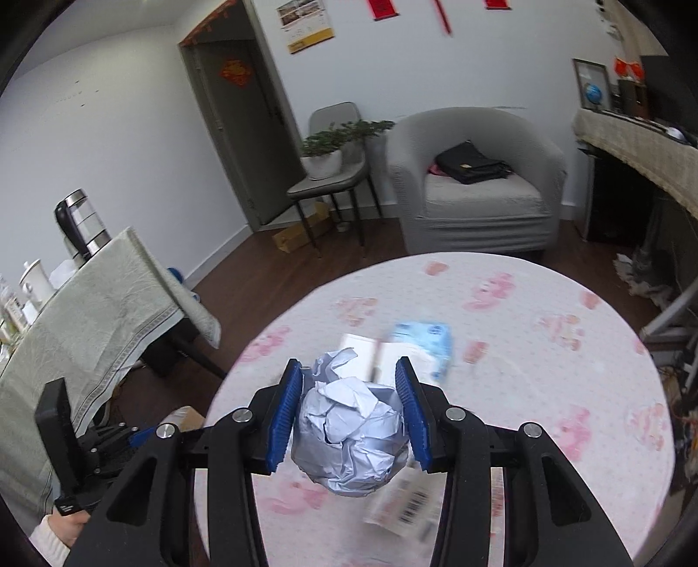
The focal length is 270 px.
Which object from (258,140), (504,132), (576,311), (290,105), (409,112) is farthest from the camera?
(258,140)

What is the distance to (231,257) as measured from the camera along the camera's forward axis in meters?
2.07

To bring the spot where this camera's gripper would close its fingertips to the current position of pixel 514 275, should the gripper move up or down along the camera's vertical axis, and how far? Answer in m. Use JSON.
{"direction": "up", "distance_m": 0.060}

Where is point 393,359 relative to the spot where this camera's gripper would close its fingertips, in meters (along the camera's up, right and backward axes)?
(-0.014, 0.034, -0.075)

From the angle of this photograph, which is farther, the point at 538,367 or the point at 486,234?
the point at 486,234

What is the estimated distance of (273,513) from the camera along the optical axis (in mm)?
158

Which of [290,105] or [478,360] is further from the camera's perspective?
[290,105]

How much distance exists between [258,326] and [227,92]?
2.15 metres

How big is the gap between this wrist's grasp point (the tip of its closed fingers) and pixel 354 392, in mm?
30

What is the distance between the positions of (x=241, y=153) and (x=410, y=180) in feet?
6.19

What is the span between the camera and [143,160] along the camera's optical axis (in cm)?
133.1

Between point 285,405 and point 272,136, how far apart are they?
285.4 cm

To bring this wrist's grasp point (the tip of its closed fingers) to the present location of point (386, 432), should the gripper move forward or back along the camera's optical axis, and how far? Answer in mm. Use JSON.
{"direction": "back", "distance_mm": 39}

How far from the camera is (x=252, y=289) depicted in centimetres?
152.6

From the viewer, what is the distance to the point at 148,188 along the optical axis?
4.680 feet

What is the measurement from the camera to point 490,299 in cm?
27.5

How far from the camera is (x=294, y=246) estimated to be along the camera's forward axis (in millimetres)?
1763

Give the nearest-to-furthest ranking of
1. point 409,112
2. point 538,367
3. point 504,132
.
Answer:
point 538,367, point 504,132, point 409,112

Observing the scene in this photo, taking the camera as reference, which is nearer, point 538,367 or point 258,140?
point 538,367

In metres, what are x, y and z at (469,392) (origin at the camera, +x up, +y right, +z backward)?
(-0.084, 0.104, -0.203)

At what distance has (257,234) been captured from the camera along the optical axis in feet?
7.58

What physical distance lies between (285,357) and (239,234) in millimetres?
2242

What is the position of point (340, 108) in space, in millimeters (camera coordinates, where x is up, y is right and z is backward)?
(1091, -50, -1307)

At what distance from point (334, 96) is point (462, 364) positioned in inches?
65.65

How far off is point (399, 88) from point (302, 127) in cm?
70.0

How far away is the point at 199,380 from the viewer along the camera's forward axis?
104.3cm

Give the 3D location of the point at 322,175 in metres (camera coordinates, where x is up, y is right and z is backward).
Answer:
(0.639, -0.140, -1.344)
